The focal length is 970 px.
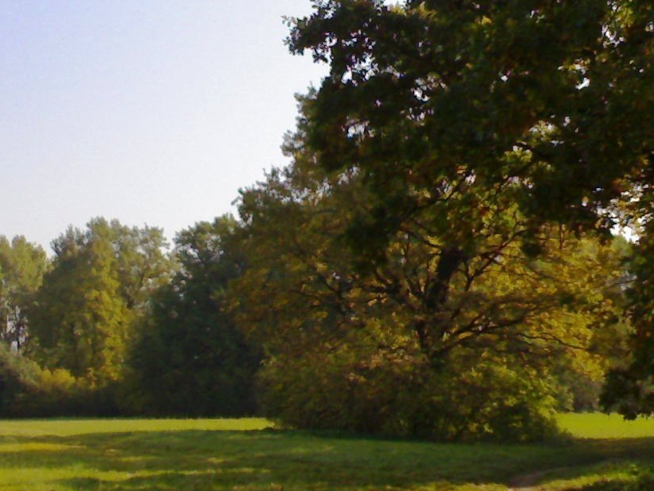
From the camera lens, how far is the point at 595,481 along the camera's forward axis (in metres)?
21.7

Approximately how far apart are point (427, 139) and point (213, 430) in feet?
102

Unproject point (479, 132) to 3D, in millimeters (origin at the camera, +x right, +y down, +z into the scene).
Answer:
(1884, -1389, 12301)

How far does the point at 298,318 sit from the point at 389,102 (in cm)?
2082

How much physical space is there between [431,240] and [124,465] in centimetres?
1474

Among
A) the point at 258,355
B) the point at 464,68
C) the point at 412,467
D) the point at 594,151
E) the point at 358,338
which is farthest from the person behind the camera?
the point at 258,355

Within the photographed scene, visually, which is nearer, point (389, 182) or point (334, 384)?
point (389, 182)

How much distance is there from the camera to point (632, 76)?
37.0 ft

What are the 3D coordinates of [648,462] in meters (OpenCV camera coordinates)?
(7.99, 5.42, 24.61)

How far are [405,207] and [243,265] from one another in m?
57.7

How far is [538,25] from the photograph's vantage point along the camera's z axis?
1262cm

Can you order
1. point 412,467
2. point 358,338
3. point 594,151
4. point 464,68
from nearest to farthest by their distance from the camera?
point 594,151 < point 464,68 < point 412,467 < point 358,338

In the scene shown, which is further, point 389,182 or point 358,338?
point 358,338

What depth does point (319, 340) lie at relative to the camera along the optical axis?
36564 mm

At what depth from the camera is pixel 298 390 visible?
39686 millimetres

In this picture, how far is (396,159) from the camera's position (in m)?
15.0

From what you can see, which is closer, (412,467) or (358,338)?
(412,467)

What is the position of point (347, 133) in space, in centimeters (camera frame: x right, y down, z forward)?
(37, -204, 1800)

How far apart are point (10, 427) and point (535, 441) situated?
27.4 m

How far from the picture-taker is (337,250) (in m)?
33.4

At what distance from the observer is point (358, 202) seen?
33696 millimetres

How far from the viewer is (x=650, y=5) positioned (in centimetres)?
1168

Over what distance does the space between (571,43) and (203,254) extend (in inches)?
2519
